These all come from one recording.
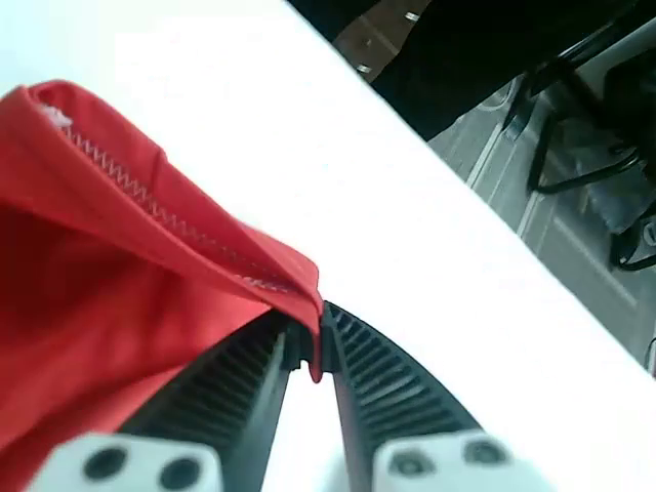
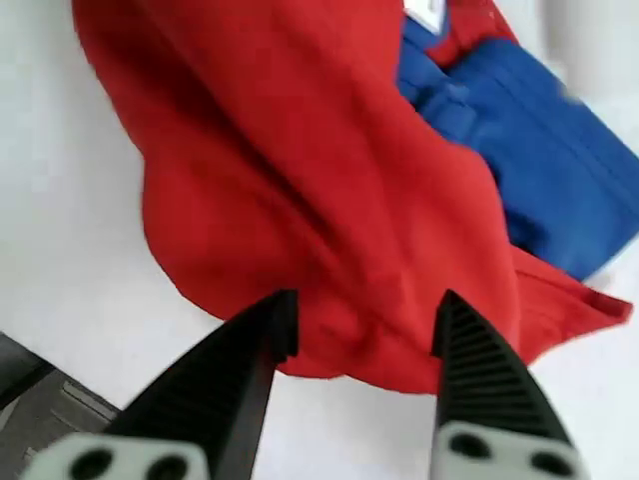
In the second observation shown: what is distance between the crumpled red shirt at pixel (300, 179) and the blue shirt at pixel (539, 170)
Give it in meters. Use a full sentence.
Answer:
The segment joining the crumpled red shirt at pixel (300, 179) and the blue shirt at pixel (539, 170) has a length of 0.103 m.
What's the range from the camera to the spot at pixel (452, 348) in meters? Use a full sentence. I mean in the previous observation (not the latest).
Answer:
The estimated depth of the spot at pixel (452, 348) from the camera is 0.247 m.
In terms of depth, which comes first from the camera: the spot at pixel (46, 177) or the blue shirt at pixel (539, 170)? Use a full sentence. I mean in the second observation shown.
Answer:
Weighing the spot at pixel (46, 177) against the blue shirt at pixel (539, 170) for camera distance, the nearer is the blue shirt at pixel (539, 170).
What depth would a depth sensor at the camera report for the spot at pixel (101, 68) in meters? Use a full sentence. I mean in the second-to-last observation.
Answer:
By my estimate, the spot at pixel (101, 68) is 0.200 m from the camera.
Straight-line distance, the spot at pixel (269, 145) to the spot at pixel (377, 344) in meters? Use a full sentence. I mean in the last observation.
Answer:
The distance separating the spot at pixel (269, 145) and the spot at pixel (377, 344) is roughly 0.099 m.
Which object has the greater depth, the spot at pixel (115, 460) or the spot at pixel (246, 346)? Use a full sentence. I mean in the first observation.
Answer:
Given the spot at pixel (115, 460) and the spot at pixel (246, 346), the farther one from the lens is the spot at pixel (246, 346).
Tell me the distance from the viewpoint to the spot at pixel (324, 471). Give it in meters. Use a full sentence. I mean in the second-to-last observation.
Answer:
The spot at pixel (324, 471) lies at roughly 0.194 m from the camera.
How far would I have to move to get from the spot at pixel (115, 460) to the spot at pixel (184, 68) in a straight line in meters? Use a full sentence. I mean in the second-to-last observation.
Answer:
The segment joining the spot at pixel (115, 460) and the spot at pixel (184, 68) has a length of 0.192 m.
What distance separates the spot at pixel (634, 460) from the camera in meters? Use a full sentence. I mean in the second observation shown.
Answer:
The camera is separated from the spot at pixel (634, 460) by 0.242 m.
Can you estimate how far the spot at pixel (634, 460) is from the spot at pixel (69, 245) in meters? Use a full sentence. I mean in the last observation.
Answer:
The vector from the spot at pixel (69, 245) to the spot at pixel (634, 460) has a length of 0.323 m.
